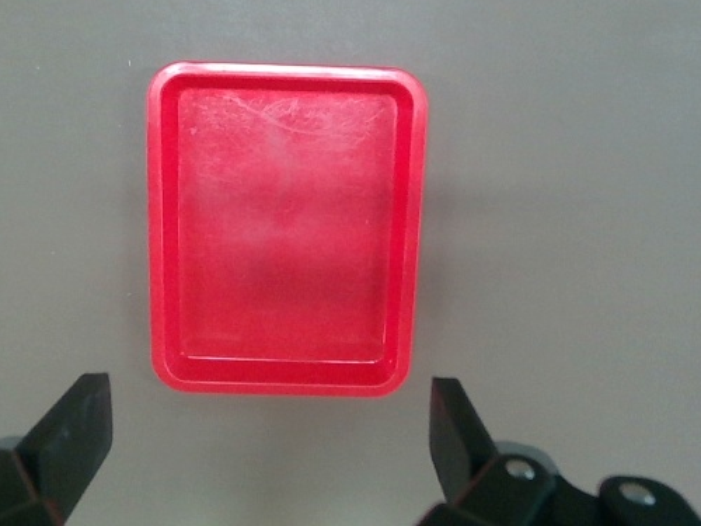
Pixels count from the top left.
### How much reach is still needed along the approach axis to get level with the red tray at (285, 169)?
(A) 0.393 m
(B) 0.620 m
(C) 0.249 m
A

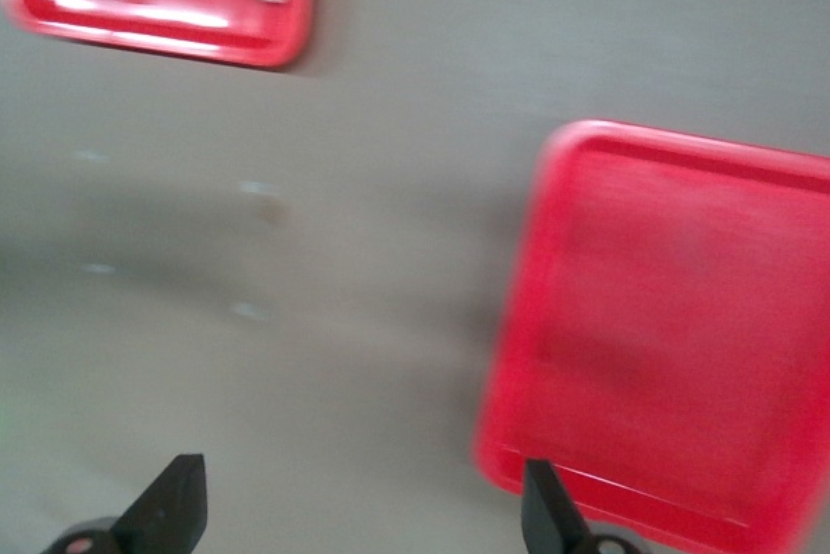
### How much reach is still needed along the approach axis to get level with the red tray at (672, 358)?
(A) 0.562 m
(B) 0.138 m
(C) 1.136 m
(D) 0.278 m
D

